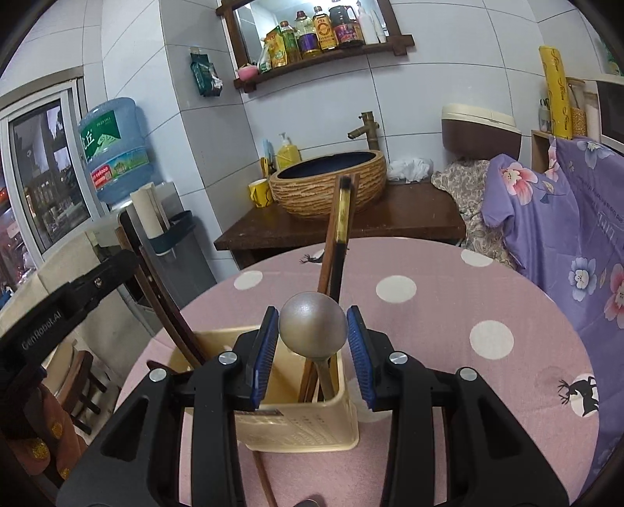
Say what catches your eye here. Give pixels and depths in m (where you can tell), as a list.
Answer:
- loose chopstick (265, 480)
- metal spoon (313, 330): 0.112 m
- round table (449, 320): 0.299 m

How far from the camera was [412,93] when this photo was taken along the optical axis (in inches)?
28.25

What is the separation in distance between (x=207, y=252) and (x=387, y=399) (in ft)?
3.250

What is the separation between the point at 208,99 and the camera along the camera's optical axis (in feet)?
2.380

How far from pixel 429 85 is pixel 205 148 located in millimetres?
882

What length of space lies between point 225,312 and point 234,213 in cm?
55.0

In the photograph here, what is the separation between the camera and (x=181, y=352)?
0.173 metres

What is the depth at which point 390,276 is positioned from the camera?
16.60 inches

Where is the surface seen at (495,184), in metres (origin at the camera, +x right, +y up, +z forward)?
(0.443, 0.165, 0.441)

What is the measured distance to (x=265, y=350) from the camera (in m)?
0.087

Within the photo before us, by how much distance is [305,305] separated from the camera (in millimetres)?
117

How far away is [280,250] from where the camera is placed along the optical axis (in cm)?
76.4

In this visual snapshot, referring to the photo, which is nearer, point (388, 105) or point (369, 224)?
point (369, 224)

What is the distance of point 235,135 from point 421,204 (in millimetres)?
780

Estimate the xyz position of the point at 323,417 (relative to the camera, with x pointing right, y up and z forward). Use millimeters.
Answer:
(7, -103, 124)

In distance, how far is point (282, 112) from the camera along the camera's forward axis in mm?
913

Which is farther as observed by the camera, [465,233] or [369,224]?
[369,224]

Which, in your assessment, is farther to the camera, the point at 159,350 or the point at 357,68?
the point at 357,68
